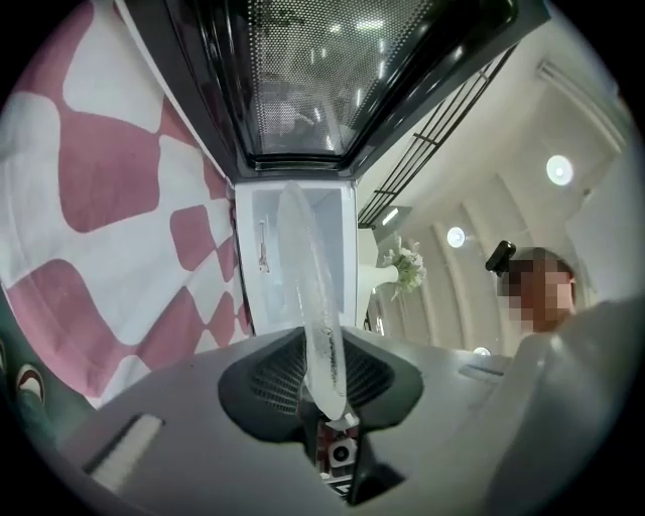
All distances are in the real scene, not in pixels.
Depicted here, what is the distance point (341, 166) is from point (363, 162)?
0.04 m

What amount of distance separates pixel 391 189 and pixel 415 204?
99.1cm

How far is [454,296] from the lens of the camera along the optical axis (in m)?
3.17

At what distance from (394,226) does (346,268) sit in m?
4.64

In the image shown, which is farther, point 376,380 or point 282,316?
point 282,316

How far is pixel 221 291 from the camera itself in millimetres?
198

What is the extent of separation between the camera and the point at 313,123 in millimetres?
152

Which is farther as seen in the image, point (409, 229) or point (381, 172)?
point (409, 229)

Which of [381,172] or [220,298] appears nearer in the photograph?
[220,298]

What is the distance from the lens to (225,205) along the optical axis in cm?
23.3

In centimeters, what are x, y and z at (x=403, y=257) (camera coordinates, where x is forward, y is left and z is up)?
(48.0, -28.2, -0.4)

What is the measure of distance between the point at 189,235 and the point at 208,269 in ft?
0.18

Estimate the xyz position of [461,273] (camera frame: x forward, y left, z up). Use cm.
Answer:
(305.8, -358.7, -44.4)

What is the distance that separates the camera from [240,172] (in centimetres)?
20.1

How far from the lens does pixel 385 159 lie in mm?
2293

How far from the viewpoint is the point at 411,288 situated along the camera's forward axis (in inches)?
18.70

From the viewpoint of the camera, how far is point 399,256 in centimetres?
49.2

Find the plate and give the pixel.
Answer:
(314, 313)
